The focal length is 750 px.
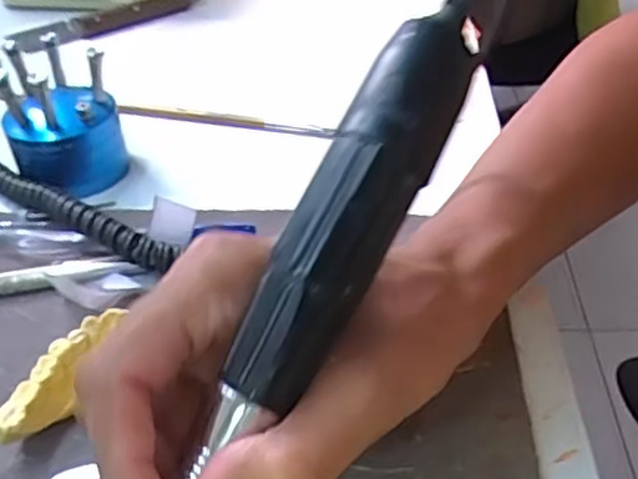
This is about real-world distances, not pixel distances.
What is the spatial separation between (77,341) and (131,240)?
2.62 inches

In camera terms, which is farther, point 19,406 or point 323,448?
point 19,406

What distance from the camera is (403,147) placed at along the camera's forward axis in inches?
7.30

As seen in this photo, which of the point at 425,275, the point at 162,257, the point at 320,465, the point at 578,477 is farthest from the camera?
the point at 162,257

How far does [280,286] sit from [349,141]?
4.0 centimetres

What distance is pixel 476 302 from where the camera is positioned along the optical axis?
236 millimetres

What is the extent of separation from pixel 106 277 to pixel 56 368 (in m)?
0.07

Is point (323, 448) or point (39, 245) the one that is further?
point (39, 245)

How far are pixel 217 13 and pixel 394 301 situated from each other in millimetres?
459

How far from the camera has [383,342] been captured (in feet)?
0.66

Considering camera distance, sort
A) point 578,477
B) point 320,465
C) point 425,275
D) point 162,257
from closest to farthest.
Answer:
point 320,465 < point 425,275 < point 578,477 < point 162,257

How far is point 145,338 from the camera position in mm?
185

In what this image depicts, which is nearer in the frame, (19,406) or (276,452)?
(276,452)

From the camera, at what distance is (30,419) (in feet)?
0.84

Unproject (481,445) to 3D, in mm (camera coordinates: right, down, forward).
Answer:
(57, 72, 259)

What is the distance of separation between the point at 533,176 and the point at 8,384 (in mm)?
218

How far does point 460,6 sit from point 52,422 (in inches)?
7.61

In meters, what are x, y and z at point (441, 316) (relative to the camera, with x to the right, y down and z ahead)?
(0.036, 0.023, 0.222)

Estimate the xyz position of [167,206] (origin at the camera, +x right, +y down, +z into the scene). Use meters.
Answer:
(-0.068, -0.015, 0.340)

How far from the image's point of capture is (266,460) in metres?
0.17

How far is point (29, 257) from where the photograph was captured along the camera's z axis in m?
0.36

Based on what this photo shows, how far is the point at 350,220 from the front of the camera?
0.607ft

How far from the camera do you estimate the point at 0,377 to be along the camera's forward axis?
11.59 inches
